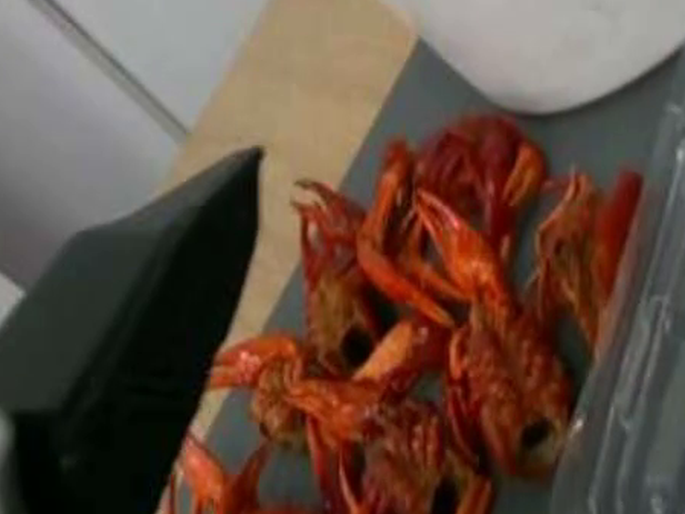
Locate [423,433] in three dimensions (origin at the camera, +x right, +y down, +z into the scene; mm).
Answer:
(26, 40, 232)

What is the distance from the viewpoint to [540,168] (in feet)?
0.864

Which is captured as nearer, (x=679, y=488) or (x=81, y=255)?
(x=81, y=255)

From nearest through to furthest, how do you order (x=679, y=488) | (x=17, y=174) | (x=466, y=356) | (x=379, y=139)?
(x=679, y=488) → (x=466, y=356) → (x=379, y=139) → (x=17, y=174)

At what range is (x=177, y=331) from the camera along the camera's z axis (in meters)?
0.099

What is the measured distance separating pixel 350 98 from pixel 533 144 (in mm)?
216

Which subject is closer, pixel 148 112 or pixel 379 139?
pixel 379 139

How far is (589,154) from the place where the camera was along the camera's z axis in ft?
0.849

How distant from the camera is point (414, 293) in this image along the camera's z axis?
0.277 m

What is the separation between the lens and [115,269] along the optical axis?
96mm

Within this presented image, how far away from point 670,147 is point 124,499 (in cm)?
19.6

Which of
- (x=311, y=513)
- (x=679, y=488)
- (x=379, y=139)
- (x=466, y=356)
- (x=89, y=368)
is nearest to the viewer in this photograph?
(x=89, y=368)

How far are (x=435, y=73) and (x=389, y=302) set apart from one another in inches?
5.07

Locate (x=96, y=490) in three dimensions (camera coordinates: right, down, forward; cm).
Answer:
(-2.4, 1.8, 8.4)

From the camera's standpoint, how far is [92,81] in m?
1.100

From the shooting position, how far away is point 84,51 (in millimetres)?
1085

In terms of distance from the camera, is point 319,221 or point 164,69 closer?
point 319,221

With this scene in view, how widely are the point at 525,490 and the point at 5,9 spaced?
1.010 m

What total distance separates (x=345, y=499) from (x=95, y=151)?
0.941 metres

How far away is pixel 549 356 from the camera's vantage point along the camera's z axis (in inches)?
8.24

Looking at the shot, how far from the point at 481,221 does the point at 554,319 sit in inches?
2.04

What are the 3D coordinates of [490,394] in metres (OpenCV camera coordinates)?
(0.042, 0.029, 0.210)

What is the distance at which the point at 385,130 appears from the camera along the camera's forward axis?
405mm
